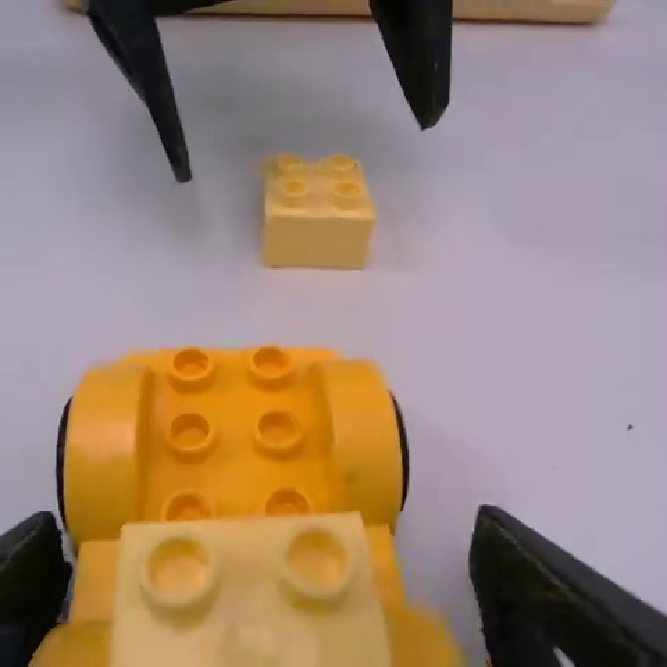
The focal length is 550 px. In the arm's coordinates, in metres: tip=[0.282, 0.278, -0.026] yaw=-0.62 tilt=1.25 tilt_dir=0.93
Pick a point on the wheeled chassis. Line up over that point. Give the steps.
Wheeled chassis: at (234, 418)
Where the gripper would land: (268, 539)
Gap right in the image ≈ -0.007 m
Gap up in the image ≈ 0.018 m
Image right, in the arm's axes = (cos(yaw), sin(yaw)) = (cos(-0.62), sin(-0.62)) = (0.814, -0.581)
Image up, in the arm's axes = (-sin(yaw), cos(yaw)) = (0.581, 0.814)
Move = gap right · image right + gap up · image up = -0.007 · (0.814, -0.581) + 0.018 · (0.581, 0.814) = (0.005, 0.019) m
Target = tip + move = (0.282, 0.278) + (0.005, 0.019) = (0.287, 0.297) m
Distance to move = √(0.005² + 0.019²) = 0.01965 m
Lined up before the move (within 0.02 m)? 0.01965 < 0.02, so yes
